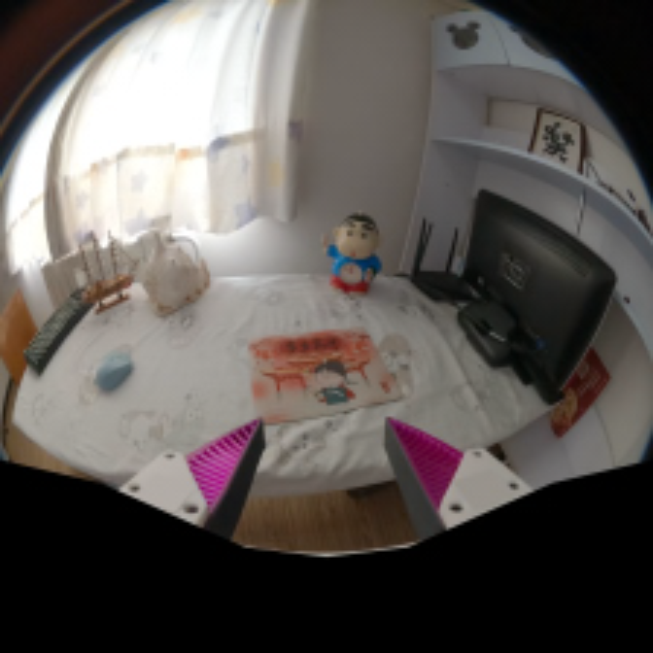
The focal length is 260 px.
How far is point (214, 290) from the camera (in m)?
0.652
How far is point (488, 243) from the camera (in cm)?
56.5
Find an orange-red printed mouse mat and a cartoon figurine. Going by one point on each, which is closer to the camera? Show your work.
Orange-red printed mouse mat: at (316, 362), depth ≈ 49.3 cm
Cartoon figurine: at (354, 255), depth ≈ 62.2 cm
Comparison: 49.3 < 62.2
Closer: orange-red printed mouse mat
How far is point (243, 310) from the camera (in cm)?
59.6
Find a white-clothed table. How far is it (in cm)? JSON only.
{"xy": [438, 395], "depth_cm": 45.6}
